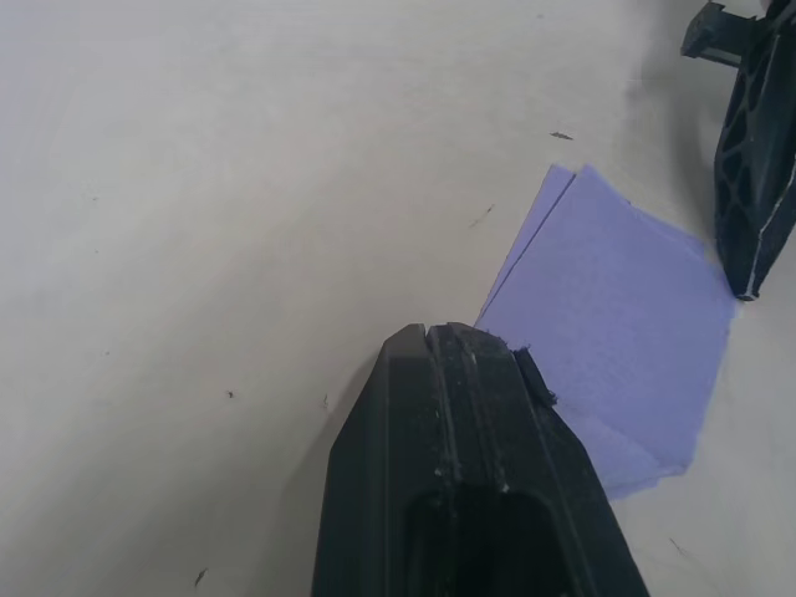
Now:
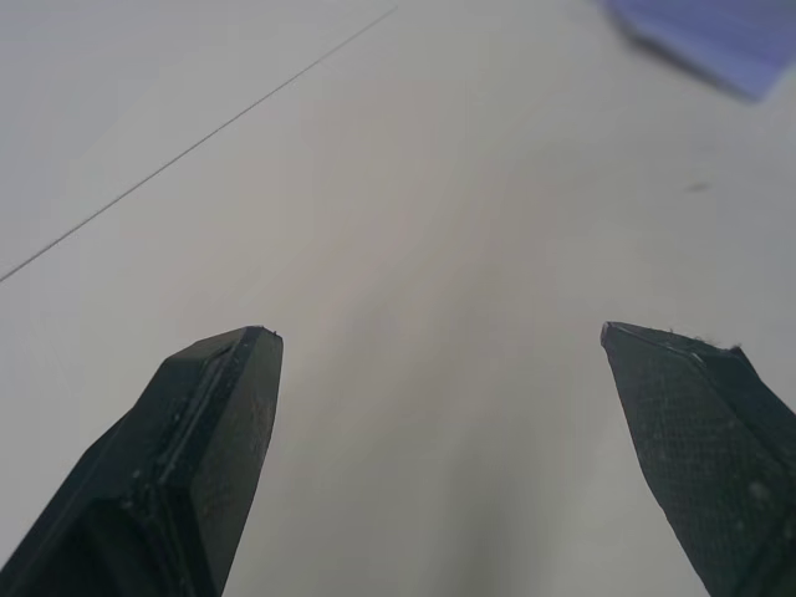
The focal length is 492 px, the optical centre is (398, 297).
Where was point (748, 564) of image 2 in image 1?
on the gripper
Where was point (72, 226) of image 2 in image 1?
out of view
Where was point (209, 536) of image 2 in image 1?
on the gripper
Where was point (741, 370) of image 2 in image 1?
on the gripper
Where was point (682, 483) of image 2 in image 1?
on the gripper
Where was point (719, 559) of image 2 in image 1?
on the gripper
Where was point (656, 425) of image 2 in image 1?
on the gripper
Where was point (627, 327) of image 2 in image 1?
on the gripper
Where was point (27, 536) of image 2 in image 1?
on the gripper
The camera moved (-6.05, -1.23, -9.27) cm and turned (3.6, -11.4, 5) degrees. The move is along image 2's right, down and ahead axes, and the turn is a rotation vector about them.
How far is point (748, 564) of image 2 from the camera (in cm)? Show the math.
Match in image 1: it moves with the camera, so can't triangulate
Estimated depth: about 6.1 cm
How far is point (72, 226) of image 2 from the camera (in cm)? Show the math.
Match in image 1: out of view, so can't triangulate
Estimated depth: about 24.3 cm
